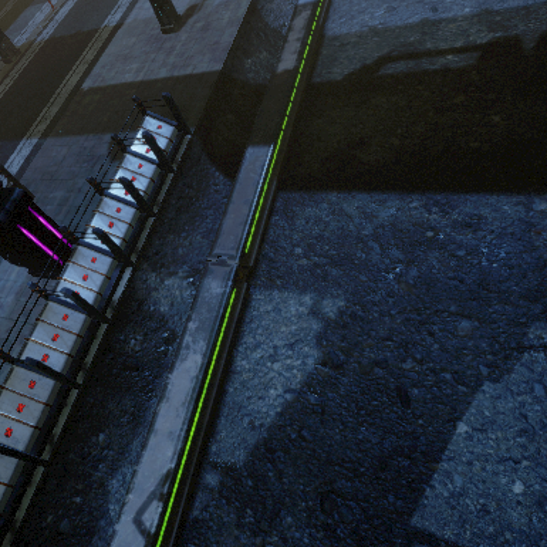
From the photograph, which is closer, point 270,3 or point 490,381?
point 490,381

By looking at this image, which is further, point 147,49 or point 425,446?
point 147,49

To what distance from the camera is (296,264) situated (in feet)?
30.1

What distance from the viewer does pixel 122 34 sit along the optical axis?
45.9ft

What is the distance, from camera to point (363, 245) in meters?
9.02

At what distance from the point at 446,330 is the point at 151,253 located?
17.9 ft

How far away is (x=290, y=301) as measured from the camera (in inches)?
347

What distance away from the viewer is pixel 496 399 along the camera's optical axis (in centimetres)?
732

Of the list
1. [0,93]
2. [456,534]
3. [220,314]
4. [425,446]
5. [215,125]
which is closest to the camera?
[456,534]

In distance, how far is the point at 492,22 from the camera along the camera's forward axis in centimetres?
1104

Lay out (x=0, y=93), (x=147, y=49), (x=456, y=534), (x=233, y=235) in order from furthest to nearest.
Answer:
1. (x=0, y=93)
2. (x=147, y=49)
3. (x=233, y=235)
4. (x=456, y=534)

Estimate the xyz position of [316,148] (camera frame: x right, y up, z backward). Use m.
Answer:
(0.95, 2.95, -10.54)

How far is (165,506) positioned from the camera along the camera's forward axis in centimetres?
698

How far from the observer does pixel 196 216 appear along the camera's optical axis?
9933 mm

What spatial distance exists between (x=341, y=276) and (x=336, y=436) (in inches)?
107

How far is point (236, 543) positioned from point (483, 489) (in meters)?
3.43

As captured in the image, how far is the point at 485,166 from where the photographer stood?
9.18 metres

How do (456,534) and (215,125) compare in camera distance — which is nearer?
(456,534)

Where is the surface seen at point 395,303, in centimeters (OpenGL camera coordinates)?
(199, -43, -833)

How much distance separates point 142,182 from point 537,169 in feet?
24.7

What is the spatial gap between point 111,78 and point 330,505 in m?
12.1

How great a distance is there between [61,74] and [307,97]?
8.67 m

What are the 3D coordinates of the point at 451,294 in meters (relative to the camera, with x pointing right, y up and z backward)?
(2.83, -0.26, -8.18)
